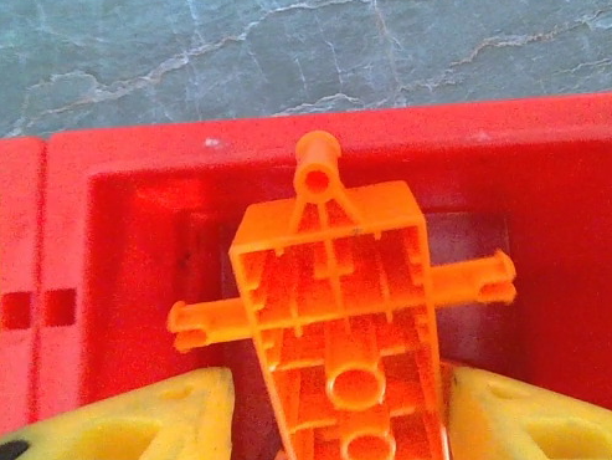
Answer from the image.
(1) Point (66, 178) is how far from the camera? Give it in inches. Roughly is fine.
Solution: 4
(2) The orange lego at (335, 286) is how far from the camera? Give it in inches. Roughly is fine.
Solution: 3
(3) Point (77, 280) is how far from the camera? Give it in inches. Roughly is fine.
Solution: 4
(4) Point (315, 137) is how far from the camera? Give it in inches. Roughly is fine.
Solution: 3
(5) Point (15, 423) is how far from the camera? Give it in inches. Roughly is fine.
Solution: 4
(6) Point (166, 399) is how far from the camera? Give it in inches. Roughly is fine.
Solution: 3
